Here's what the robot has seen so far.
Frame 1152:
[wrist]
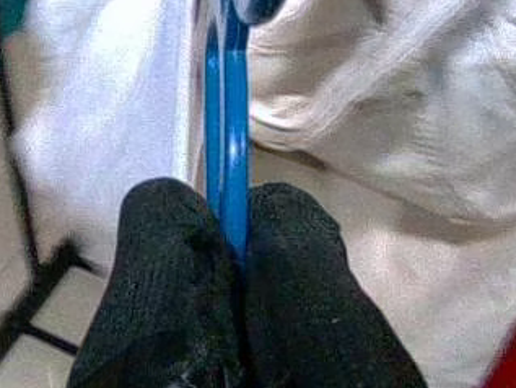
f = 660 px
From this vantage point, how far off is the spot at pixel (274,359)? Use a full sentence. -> The image puts the spot at pixel (274,359) at a depth of 6.7 cm.
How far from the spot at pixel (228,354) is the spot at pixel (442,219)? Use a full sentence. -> The actual distance between the spot at pixel (442,219) and the spot at pixel (228,354) is close to 49.8 cm.
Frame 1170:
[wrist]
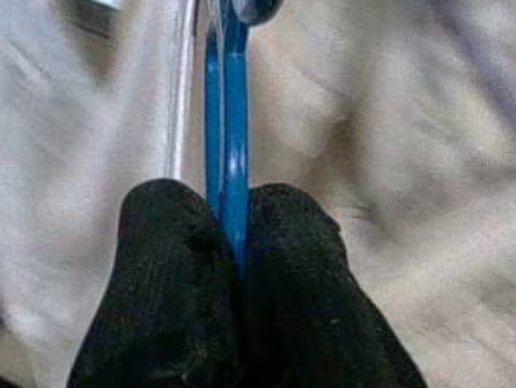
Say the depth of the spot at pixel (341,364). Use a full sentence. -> Looking through the camera, the spot at pixel (341,364) is about 6.5 cm away.
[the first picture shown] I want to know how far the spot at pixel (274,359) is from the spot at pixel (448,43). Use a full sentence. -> The straight-line distance between the spot at pixel (274,359) and the spot at pixel (448,43) is 34.8 cm.
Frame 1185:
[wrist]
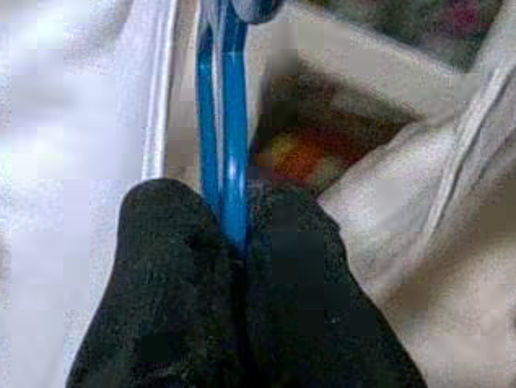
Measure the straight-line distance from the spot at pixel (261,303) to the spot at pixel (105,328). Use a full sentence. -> The distance of the spot at pixel (261,303) from the spot at pixel (105,328) is about 1.6 cm.
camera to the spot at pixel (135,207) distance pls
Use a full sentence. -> From the look of it, the spot at pixel (135,207) is 8.3 cm from the camera.
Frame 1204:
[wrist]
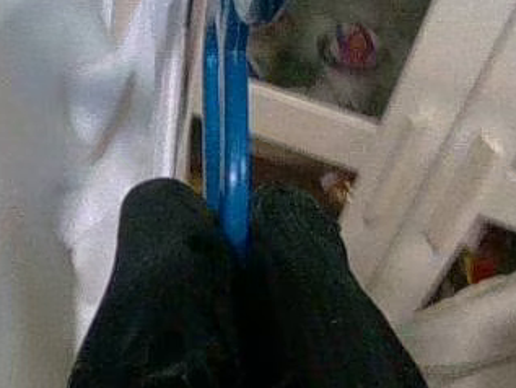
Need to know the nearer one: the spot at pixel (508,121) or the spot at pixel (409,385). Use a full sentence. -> Of the two, the spot at pixel (508,121) and the spot at pixel (409,385), the one nearest the camera is the spot at pixel (409,385).
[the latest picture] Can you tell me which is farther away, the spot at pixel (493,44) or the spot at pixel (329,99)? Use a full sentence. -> Of the spot at pixel (493,44) and the spot at pixel (329,99), the more distant from the viewpoint is the spot at pixel (329,99).
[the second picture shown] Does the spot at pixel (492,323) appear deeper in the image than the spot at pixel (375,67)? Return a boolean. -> False
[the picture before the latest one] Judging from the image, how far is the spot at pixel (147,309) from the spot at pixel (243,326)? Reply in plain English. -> Straight-line distance, the spot at pixel (147,309) to the spot at pixel (243,326): 1.2 cm.
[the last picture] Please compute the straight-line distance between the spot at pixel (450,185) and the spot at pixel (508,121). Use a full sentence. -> A string stretched from the spot at pixel (450,185) to the spot at pixel (508,121) would measure 8.5 cm.
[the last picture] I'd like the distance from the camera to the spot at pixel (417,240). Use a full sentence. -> From the look of it, the spot at pixel (417,240) is 71.2 cm from the camera.
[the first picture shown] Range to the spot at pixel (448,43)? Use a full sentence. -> From the look of it, the spot at pixel (448,43) is 38.3 cm from the camera.
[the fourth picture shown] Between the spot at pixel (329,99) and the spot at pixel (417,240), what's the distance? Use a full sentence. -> Between the spot at pixel (329,99) and the spot at pixel (417,240), the distance is 17.3 cm.
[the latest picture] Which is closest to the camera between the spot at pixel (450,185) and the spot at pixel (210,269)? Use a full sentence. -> In the depth comparison of the spot at pixel (450,185) and the spot at pixel (210,269), the closer one is the spot at pixel (210,269).
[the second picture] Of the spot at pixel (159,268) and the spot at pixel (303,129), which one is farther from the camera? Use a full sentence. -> Between the spot at pixel (303,129) and the spot at pixel (159,268), the greater distance from the camera belongs to the spot at pixel (303,129).
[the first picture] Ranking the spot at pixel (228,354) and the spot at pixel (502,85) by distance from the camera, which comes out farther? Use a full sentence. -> Between the spot at pixel (228,354) and the spot at pixel (502,85), the one lying at greater depth is the spot at pixel (502,85).
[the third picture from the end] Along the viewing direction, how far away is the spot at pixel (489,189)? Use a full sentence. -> Seen from the camera, the spot at pixel (489,189) lies at a depth of 27.9 cm.
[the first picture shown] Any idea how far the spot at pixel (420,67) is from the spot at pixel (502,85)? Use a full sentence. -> The real-world distance between the spot at pixel (420,67) and the spot at pixel (502,85) is approximately 4.5 cm.
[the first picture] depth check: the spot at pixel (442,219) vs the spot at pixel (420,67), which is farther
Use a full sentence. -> In terms of distance to the camera, between the spot at pixel (442,219) and the spot at pixel (420,67) the larger belongs to the spot at pixel (442,219).
